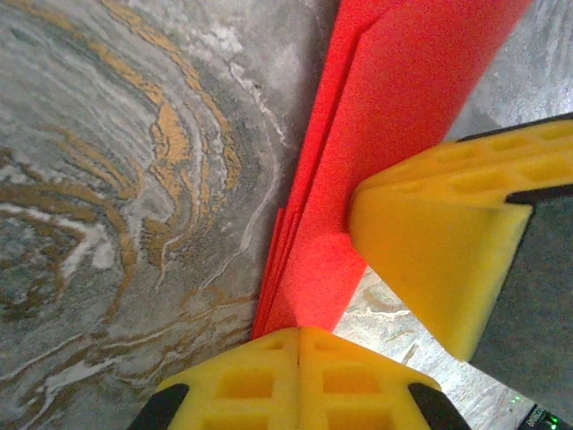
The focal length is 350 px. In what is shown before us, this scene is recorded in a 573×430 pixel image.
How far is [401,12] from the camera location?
82 mm

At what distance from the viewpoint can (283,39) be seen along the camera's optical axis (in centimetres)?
6.9

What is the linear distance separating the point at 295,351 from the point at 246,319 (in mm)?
14

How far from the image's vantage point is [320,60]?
2.98 inches

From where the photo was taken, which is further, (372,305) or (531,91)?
(531,91)

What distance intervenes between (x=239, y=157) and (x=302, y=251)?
0.093ft

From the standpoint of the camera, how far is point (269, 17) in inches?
2.59

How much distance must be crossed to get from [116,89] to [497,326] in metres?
0.08

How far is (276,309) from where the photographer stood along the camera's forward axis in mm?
85

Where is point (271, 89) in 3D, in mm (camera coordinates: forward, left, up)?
(70, 4, 25)

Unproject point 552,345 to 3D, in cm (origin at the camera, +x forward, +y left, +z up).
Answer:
(6.2, -4.7, -2.3)

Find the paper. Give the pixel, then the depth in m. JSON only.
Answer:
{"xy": [403, 99], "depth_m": 0.092}

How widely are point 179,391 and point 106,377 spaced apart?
0.050ft

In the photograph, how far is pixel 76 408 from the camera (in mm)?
63

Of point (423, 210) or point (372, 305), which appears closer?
point (423, 210)

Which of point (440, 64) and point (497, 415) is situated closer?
point (440, 64)

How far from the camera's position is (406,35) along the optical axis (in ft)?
0.28

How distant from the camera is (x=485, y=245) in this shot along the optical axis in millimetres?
60
